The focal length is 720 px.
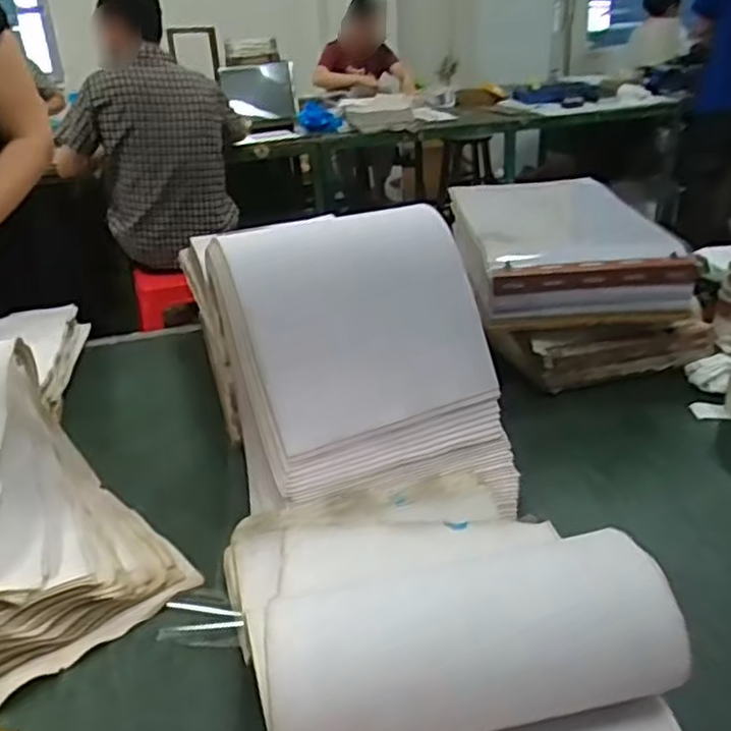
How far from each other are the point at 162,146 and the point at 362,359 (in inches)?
62.35

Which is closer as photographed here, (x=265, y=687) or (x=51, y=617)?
(x=265, y=687)

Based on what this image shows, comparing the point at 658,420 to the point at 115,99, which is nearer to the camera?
the point at 658,420

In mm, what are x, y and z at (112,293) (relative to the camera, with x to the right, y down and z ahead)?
(-880, -250, 2499)

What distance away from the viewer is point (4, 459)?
2.272 feet

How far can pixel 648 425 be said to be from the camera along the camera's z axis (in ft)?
2.62

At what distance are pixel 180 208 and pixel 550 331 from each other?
61.78 inches

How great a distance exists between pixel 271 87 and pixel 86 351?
5.763 feet

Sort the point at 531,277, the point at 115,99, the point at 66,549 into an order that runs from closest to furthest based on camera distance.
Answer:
the point at 66,549
the point at 531,277
the point at 115,99

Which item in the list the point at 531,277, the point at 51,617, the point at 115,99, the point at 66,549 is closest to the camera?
the point at 51,617

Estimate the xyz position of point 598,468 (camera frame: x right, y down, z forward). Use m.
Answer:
(0.252, 0.112, 0.778)

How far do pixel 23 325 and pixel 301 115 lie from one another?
5.770 feet

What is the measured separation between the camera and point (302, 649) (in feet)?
1.38

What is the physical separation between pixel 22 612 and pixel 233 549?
0.18 meters

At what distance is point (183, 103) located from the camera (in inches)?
81.75

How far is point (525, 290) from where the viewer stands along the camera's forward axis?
0.90m

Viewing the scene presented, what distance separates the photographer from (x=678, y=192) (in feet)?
8.24

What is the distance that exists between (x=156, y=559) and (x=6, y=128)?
2.450 ft

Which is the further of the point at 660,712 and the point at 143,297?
the point at 143,297

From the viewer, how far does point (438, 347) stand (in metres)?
0.77

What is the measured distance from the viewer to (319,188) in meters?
2.57

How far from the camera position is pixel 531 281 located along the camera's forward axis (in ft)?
2.94

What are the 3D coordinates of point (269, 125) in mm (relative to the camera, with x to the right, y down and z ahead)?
(-347, -865, 2592)
